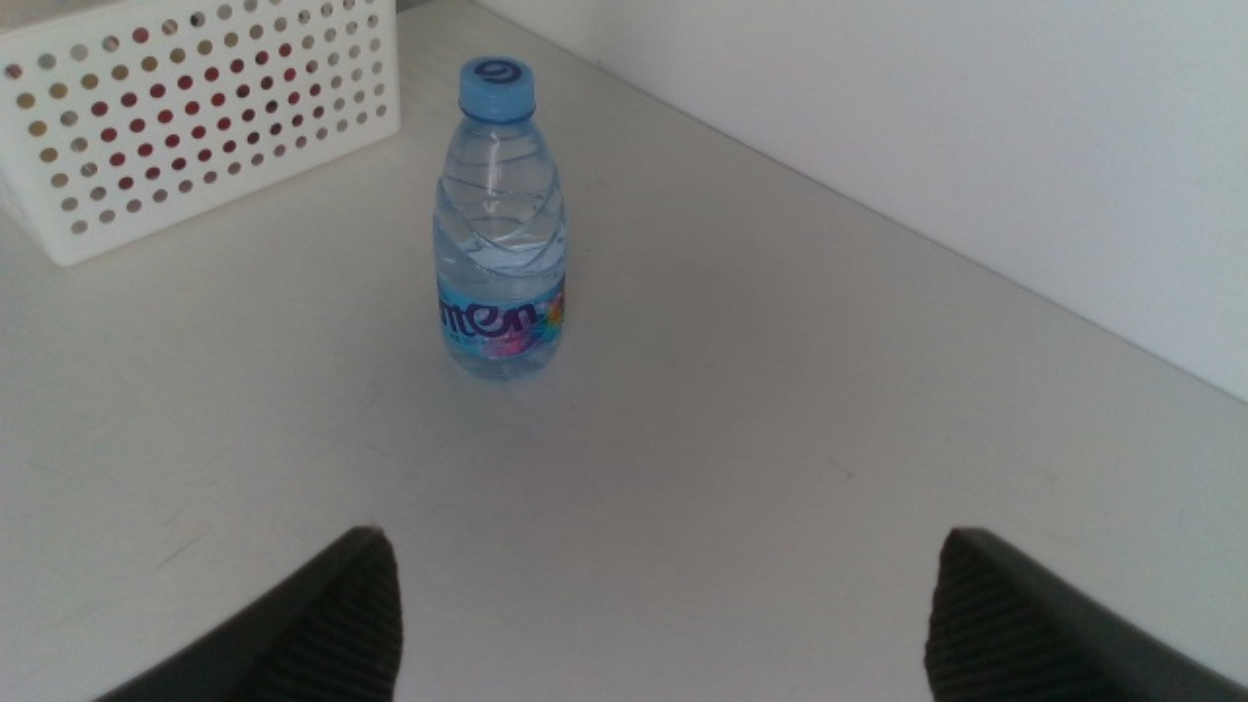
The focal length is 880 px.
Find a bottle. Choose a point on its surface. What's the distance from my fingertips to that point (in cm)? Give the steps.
Where the fingertips would meet: pixel (665, 593), depth ≈ 11.9 cm
Bottle: pixel (500, 221), depth ≈ 40.3 cm
Ahead = object depth - fingertip depth = 40.3 - 11.9 = 28.4 cm
Right of the fingertips ≈ -5.8 cm
Down from the fingertips ≈ -9.3 cm
Total distance = sqrt(ahead^2 + right^2 + down^2) = sqrt(28.4^2 + (-5.8)^2 + (-9.3)^2) = 30.4 cm
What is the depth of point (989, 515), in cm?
43.3
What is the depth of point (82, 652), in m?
0.35
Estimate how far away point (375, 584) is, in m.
0.11
